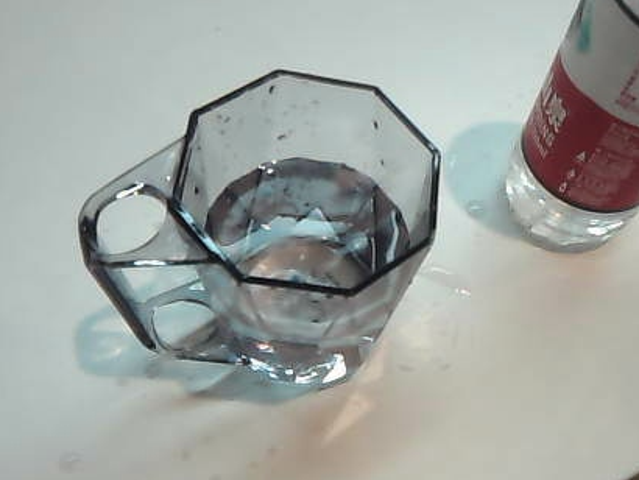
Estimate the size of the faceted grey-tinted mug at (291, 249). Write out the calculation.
True span: about 9.9 cm
Edges: (189, 125), (371, 345)
Span in pixels = sqrt((371 - 189)^2 + (345 - 125)^2) = 286 px
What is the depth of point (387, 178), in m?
0.246
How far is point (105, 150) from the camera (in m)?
0.321
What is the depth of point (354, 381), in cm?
29.2
